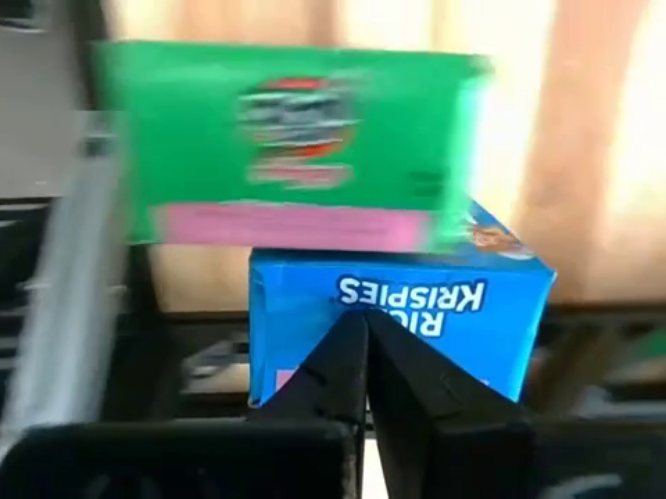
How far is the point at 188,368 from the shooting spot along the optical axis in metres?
0.22

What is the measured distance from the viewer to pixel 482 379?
0.366ft

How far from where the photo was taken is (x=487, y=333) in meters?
0.11

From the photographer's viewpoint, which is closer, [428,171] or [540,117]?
[428,171]

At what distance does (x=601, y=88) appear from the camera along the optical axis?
0.667ft

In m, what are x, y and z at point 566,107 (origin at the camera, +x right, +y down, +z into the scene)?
(0.106, -0.065, 0.206)

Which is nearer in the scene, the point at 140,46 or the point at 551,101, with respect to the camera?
the point at 140,46

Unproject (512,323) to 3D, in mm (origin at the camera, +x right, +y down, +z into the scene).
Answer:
(42, 18, 107)

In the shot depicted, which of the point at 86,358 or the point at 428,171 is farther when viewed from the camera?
the point at 86,358

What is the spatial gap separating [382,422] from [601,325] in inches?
7.82

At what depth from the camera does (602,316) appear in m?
0.24

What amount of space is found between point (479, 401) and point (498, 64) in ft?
0.58

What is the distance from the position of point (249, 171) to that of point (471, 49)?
14.8 centimetres

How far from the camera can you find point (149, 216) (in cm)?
9.2

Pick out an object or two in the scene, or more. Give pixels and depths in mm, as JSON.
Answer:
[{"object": "green box", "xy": [290, 144], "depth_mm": 87}]

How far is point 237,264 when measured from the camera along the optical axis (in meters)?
0.23

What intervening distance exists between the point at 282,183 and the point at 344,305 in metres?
0.03

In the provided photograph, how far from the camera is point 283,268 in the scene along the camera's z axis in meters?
0.10
